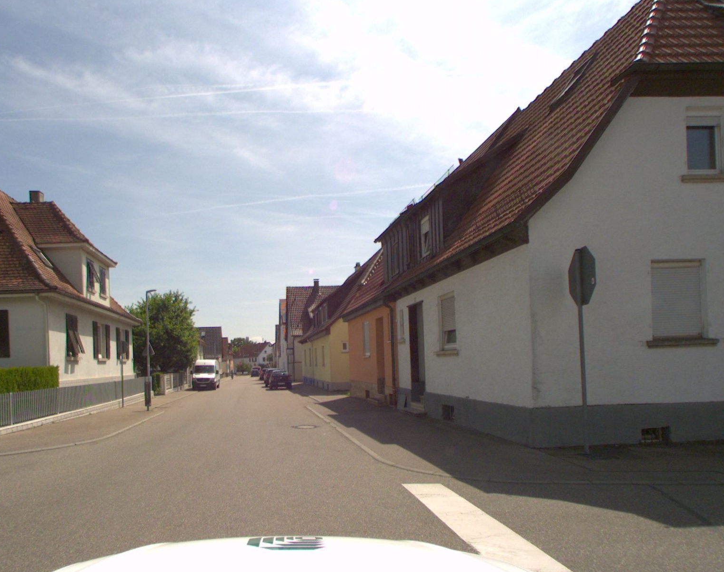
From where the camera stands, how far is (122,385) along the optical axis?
19008 millimetres

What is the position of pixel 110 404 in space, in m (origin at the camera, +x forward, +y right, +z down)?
(17.41, -10.56, 4.80)

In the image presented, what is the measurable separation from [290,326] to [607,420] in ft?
161

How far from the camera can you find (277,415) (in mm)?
14511

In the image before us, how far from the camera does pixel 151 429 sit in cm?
1125

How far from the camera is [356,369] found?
21.1 metres

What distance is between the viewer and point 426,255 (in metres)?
14.7

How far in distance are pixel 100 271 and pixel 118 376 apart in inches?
213

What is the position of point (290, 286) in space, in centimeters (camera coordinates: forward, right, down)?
(5560, -889, 14)

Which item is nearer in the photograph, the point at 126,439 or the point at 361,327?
the point at 126,439

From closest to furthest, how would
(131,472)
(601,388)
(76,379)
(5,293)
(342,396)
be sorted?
(131,472) < (601,388) < (5,293) < (76,379) < (342,396)

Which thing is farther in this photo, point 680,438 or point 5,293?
point 5,293

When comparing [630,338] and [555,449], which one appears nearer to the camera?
[555,449]

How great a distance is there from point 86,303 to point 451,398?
1458 centimetres

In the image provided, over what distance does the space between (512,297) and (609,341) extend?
1.70 meters

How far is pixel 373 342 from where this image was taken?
18096mm

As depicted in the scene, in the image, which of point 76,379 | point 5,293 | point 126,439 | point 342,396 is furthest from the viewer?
point 342,396

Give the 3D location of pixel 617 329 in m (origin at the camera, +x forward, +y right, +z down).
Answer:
(8.85, 4.27, 0.81)

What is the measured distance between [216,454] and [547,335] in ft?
20.0

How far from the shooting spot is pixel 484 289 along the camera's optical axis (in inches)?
394

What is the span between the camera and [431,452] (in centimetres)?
790

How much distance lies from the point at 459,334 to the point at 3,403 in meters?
11.5

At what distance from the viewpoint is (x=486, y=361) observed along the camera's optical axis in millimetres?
9886
